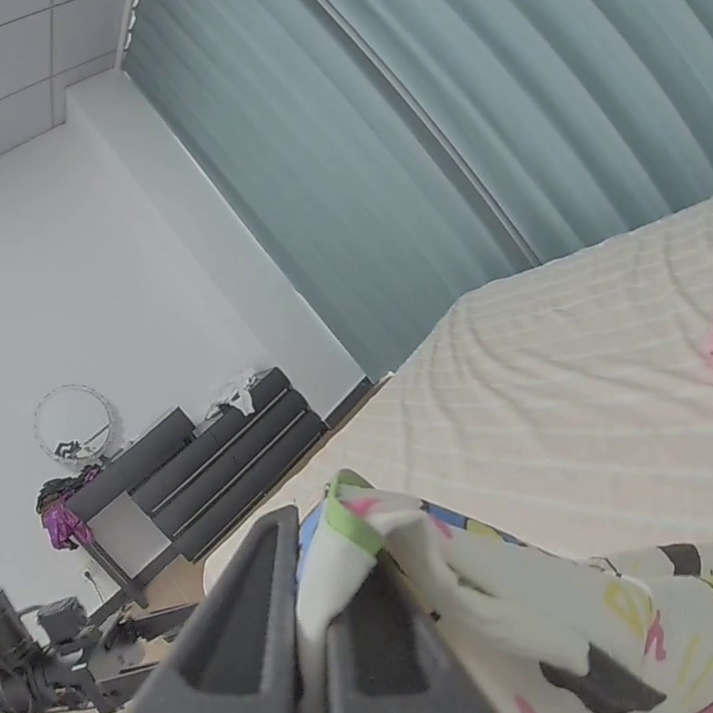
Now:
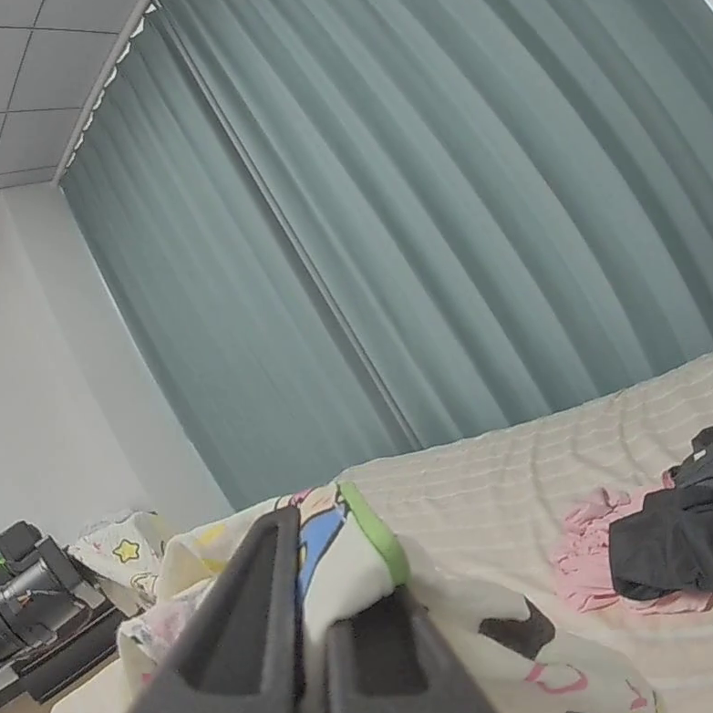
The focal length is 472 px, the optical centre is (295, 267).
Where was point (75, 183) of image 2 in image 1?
[138, 64]
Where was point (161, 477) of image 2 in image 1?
[279, 332]
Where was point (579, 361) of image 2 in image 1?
[702, 155]
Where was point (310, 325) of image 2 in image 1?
[407, 151]
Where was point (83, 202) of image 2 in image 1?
[152, 81]
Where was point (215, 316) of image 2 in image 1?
[307, 162]
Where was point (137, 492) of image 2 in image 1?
[257, 351]
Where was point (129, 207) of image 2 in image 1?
[198, 71]
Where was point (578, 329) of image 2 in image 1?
[698, 119]
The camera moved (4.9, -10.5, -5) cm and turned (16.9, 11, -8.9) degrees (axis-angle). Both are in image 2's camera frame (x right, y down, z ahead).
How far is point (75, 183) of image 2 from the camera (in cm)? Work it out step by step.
Same point in image 1: (138, 64)
Lens distortion: too large to triangulate
Estimated depth: about 318.9 cm
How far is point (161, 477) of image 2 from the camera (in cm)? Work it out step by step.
Same point in image 1: (279, 332)
Lens distortion: too large to triangulate
Estimated depth: about 281.3 cm
